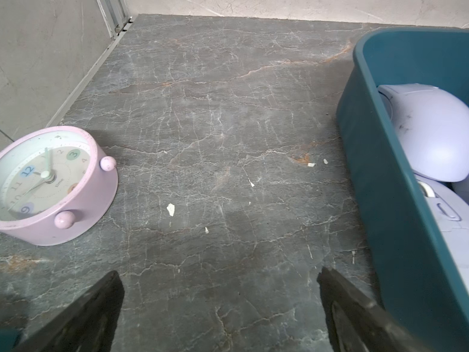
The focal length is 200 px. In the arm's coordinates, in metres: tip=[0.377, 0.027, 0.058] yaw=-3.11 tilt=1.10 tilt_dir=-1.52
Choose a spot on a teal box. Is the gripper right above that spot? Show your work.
Teal box: at (458, 60)
Going straight down, the gripper lands at: (222, 298)
Offset right in the image ≈ 0.216 m
Offset up in the image ≈ 0.170 m
Image right, in the arm's axes = (cos(yaw), sin(yaw)) = (cos(-3.11), sin(-3.11)) = (-1.000, -0.032)
Image up, in the arm's axes = (-sin(yaw), cos(yaw)) = (0.032, -1.000)
Move = offset right · image right + offset up · image up = 0.216 · (-1.000, -0.032) + 0.170 · (0.032, -1.000) = (-0.211, -0.177) m
Goal = tip + move = (0.377, 0.027) + (-0.211, -0.177) = (0.166, -0.150) m
Distance to move = √((-0.211)² + (-0.177)²) = 0.275 m
Lined up (within 0.02 m)? 0.275 ≥ 0.02, so no
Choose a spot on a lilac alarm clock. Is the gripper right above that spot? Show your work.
Lilac alarm clock: at (46, 188)
Going straight down, the gripper lands at: (222, 298)
Offset right in the image ≈ -0.133 m
Offset up in the image ≈ 0.065 m
Image right, in the arm's axes = (cos(yaw), sin(yaw)) = (cos(-3.11), sin(-3.11)) = (-1.000, -0.032)
Image up, in the arm's axes = (-sin(yaw), cos(yaw)) = (0.032, -1.000)
Move = offset right · image right + offset up · image up = -0.133 · (-1.000, -0.032) + 0.065 · (0.032, -1.000) = (0.135, -0.061) m
Goal = tip + move = (0.377, 0.027) + (0.135, -0.061) = (0.512, -0.034) m
Distance to move = √(0.135² + (-0.061)²) = 0.148 m
Lined up (within 0.02 m)? 0.148 ≥ 0.02, so no
